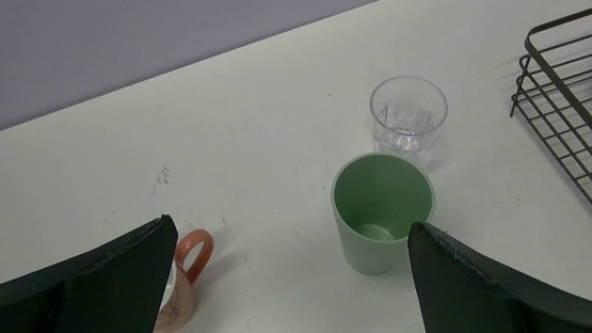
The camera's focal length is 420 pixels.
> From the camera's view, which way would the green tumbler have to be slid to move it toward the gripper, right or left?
left
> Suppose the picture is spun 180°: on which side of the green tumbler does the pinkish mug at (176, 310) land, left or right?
right
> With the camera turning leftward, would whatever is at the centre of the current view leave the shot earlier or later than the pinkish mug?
earlier
